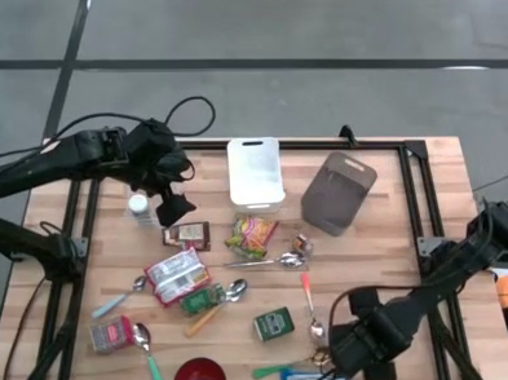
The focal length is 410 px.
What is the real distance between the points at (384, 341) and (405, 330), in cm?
3.9
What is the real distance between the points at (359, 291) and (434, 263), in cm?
19.8
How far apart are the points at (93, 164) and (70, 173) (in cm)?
4.3
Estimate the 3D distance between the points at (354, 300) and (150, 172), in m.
0.487
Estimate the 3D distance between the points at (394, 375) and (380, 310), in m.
0.217
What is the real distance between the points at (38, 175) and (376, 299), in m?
0.679
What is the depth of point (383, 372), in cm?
79.7
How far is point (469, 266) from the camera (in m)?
0.626
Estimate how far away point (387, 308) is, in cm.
66.5
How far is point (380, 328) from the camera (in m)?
0.664
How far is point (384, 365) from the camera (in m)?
0.801
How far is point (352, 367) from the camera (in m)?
0.708
